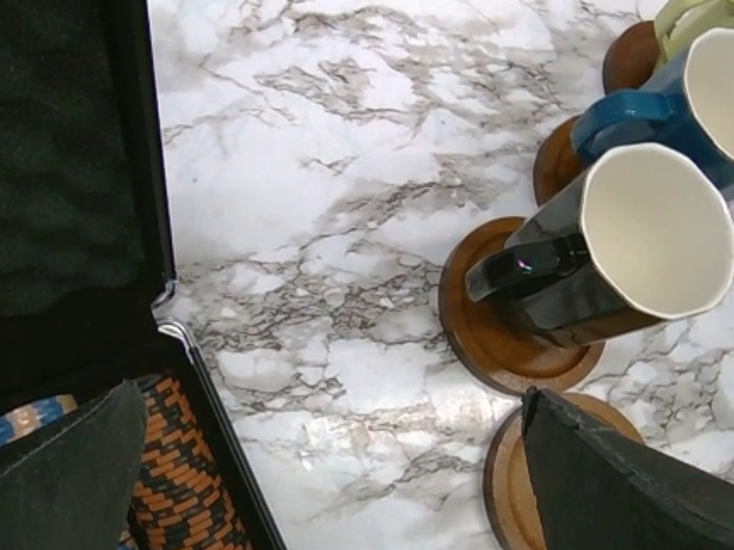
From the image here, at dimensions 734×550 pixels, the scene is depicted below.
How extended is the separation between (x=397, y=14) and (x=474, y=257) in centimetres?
17.3

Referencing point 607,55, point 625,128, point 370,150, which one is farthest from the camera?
point 607,55

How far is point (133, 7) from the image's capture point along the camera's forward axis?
17.7 cm

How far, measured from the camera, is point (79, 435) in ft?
0.371

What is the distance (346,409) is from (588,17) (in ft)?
1.130

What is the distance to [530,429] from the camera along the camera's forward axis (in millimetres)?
143

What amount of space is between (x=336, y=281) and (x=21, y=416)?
6.84 inches

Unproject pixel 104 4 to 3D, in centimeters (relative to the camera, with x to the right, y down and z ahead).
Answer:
(-6.9, -7.1, 17.8)

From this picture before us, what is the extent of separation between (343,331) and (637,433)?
7.48 inches

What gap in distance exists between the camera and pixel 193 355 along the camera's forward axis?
303 mm

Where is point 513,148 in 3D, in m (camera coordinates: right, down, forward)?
(0.095, -0.082, 0.442)

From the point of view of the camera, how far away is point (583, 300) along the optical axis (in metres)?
0.307

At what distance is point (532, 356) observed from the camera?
386 millimetres

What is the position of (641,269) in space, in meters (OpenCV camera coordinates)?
(0.122, -0.002, 0.299)

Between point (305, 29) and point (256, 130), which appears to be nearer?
point (256, 130)

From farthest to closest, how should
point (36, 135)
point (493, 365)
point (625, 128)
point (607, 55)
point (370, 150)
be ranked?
point (607, 55) → point (370, 150) → point (493, 365) → point (625, 128) → point (36, 135)

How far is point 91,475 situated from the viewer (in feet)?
0.383

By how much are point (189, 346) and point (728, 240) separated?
0.830ft

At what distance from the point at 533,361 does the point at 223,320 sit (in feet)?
0.582

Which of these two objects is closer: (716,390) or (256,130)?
(256,130)

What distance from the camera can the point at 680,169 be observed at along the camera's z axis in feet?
1.029

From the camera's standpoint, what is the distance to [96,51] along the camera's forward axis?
190 millimetres

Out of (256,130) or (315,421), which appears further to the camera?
(256,130)
